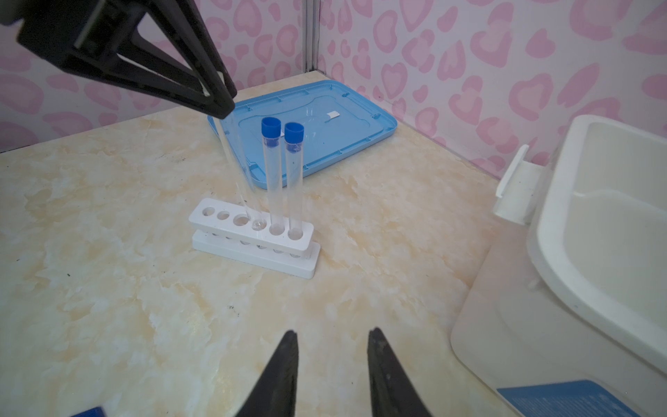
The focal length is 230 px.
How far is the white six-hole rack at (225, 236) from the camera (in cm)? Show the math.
Physical size ≈ 15.2 cm
Edge pixels: (189, 219), (318, 253)
Size in pixels = √((318 − 189)² + (253 − 219)²) = 133 px
Distance from the camera = focal length × physical size ÷ size in pixels = 230 × 15.2 ÷ 133 = 26.3 cm
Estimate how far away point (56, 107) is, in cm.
43.8
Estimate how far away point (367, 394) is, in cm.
21.9
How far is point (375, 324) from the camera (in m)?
0.259
